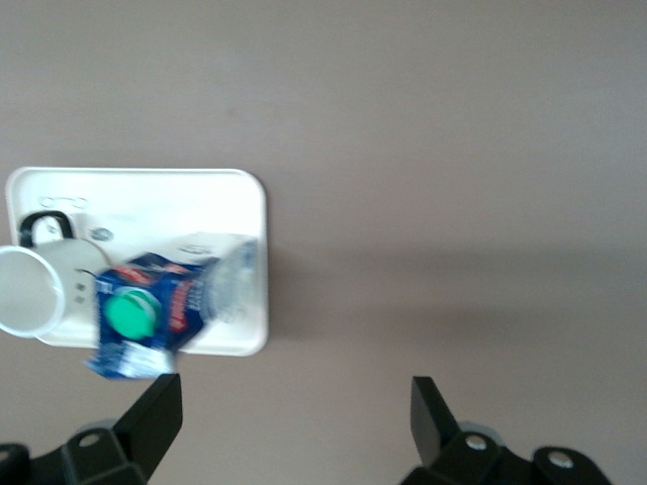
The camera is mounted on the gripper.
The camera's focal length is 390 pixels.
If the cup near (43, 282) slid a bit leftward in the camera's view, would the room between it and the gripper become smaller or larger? Larger.
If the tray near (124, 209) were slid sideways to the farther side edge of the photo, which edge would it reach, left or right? Right.
